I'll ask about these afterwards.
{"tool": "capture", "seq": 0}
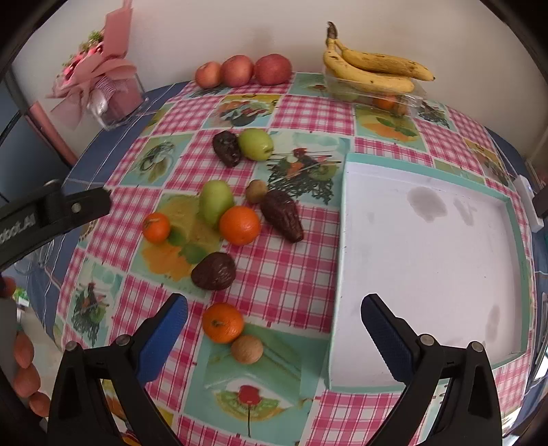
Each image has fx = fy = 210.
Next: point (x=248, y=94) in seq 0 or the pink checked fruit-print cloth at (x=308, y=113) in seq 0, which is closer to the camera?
The pink checked fruit-print cloth at (x=308, y=113) in seq 0, I think.
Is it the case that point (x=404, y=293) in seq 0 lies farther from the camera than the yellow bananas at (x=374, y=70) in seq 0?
no
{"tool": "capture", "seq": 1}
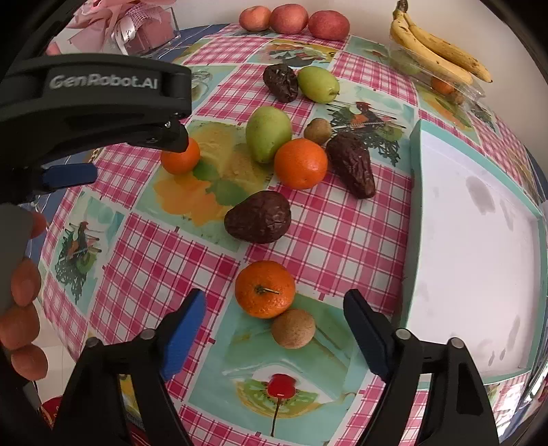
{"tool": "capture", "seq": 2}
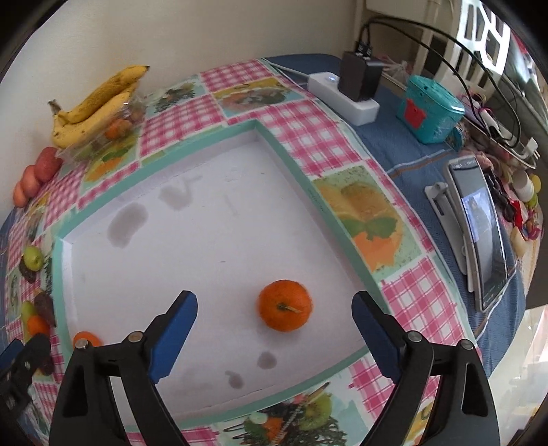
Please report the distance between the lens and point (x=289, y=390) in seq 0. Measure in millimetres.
Estimated at 144 mm.
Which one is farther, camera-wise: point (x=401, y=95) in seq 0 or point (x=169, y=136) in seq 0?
Looks like point (x=169, y=136) in seq 0.
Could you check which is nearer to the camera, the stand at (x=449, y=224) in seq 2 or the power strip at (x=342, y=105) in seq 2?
The stand.
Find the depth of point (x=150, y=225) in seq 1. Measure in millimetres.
That's 158 mm.
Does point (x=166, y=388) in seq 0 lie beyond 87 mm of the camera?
yes
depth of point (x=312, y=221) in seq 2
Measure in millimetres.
175 mm from the camera.
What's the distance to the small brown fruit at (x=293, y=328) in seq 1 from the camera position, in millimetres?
Depth: 112 mm.
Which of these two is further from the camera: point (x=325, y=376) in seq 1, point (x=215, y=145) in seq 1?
Point (x=215, y=145) in seq 1 is the farther one.
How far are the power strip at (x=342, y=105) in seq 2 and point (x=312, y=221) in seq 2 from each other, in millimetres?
Estimated: 179 mm.
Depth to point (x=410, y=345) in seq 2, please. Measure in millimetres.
61 mm from the camera.
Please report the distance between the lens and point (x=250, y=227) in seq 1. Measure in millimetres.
Depth: 129 mm.
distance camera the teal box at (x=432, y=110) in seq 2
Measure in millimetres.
Around 177 mm.
